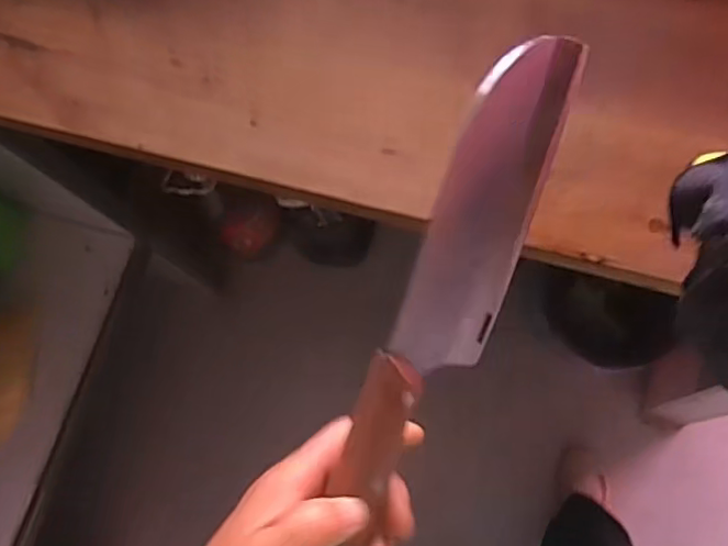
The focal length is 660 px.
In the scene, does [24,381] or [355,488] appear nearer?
[355,488]

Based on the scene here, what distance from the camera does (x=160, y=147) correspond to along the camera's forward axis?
2.052 feet

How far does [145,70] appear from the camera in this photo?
65.8 cm

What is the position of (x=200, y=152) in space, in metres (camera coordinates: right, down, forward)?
(-0.142, -0.106, 0.616)

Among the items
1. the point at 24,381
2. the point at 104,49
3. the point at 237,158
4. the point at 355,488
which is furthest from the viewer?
the point at 24,381

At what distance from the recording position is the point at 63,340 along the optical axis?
1015 millimetres

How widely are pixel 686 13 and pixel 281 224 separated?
0.768 m

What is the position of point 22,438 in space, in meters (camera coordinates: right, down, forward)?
(-0.477, 0.239, 0.977)

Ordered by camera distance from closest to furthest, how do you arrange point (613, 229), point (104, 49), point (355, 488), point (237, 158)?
point (355, 488) < point (613, 229) < point (237, 158) < point (104, 49)

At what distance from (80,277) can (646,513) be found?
1.012m

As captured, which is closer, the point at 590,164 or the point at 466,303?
the point at 466,303

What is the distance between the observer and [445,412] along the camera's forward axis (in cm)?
114.0

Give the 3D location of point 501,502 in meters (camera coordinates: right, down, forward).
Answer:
(0.251, 0.417, 1.141)

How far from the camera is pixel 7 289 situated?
1.024m

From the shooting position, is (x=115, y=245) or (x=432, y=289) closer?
(x=432, y=289)

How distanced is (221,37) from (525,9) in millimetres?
286

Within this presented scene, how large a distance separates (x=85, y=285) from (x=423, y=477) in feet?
2.024

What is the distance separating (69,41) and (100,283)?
433mm

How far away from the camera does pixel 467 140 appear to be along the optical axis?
0.285m

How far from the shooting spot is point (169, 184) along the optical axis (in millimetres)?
1062

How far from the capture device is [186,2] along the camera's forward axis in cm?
68.0

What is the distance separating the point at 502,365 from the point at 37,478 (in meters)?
0.750

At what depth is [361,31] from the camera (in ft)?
2.064
